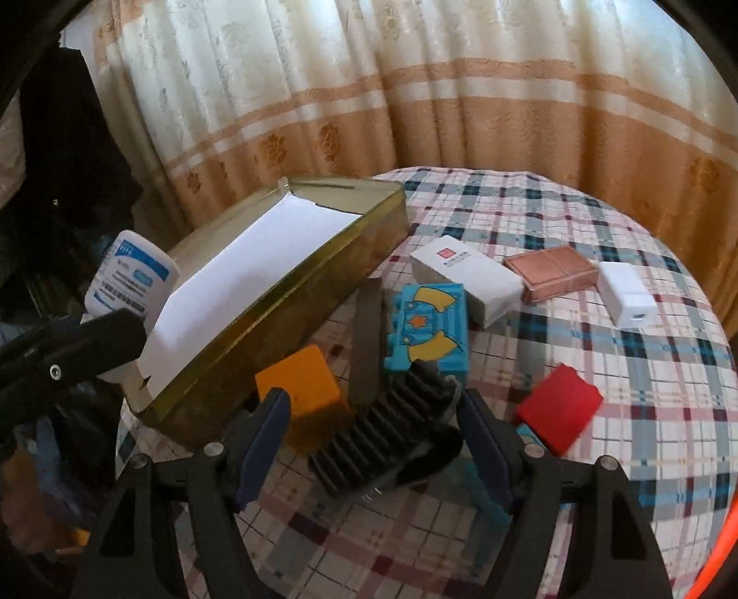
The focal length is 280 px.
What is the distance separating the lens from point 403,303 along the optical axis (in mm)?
165

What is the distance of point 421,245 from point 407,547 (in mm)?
236

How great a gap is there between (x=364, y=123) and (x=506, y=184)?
0.30m

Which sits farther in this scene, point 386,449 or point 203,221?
point 203,221

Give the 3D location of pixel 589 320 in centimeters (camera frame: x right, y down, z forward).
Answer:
(15.4, 0.2, 15.7)

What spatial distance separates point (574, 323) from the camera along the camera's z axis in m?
0.16

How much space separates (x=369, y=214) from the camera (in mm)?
210

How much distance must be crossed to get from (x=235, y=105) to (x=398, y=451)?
0.71 metres

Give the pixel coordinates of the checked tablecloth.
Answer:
[600, 392]

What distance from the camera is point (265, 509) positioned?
0.386ft

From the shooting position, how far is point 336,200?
316 mm

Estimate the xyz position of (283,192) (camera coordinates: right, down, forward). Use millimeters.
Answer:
(-120, -169, 343)

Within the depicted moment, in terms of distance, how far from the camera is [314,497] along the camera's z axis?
122 mm

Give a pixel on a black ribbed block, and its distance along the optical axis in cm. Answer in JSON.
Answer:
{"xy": [383, 433], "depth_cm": 10.1}

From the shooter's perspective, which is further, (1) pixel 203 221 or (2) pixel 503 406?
(1) pixel 203 221

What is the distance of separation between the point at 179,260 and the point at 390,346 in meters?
0.26

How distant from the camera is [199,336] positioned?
0.21 metres

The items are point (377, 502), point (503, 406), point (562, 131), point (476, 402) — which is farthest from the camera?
point (562, 131)

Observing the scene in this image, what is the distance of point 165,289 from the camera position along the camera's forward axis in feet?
0.29
